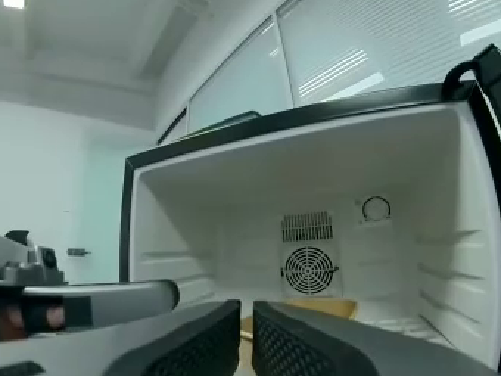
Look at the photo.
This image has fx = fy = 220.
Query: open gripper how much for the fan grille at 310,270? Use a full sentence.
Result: For the fan grille at 310,270, the width is 8.2 cm.
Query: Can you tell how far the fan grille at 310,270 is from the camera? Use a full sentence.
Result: The fan grille at 310,270 lies at roughly 35.3 cm from the camera.
